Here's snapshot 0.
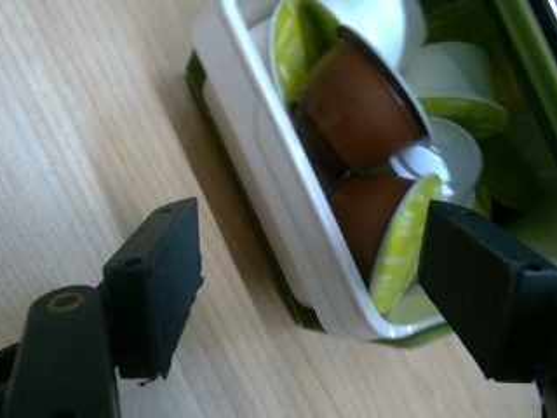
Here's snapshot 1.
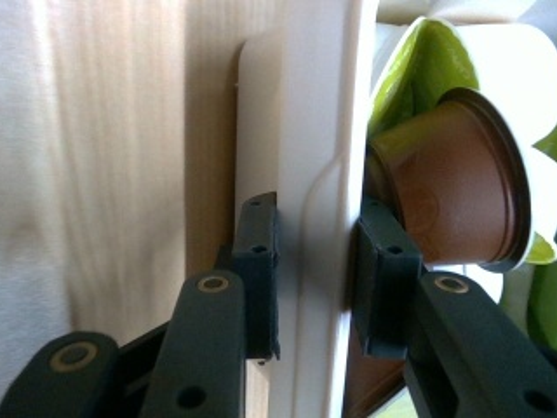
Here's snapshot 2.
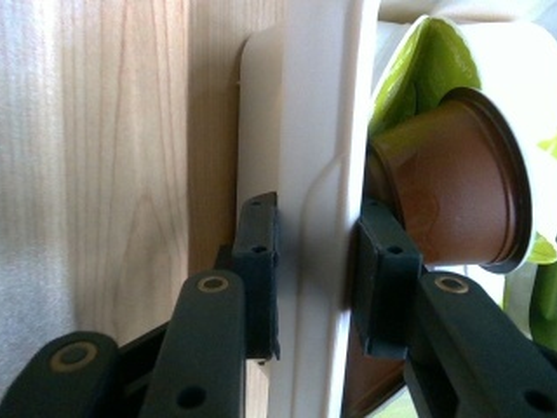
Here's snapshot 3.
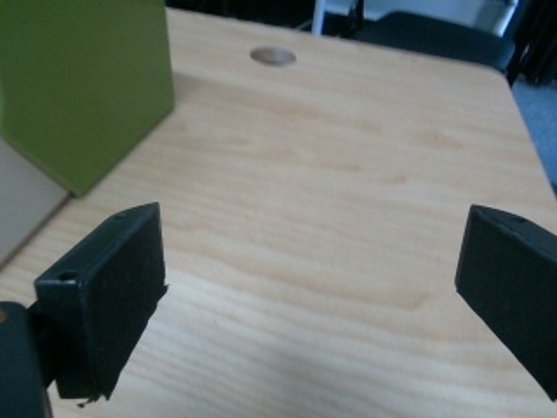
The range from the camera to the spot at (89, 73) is 202 mm.
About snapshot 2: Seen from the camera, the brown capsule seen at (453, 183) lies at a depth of 98 mm.
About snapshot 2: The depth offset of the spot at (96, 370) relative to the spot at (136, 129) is -45 mm.
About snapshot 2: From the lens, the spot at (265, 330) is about 77 mm away.
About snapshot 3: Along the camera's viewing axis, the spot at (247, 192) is 242 mm out.
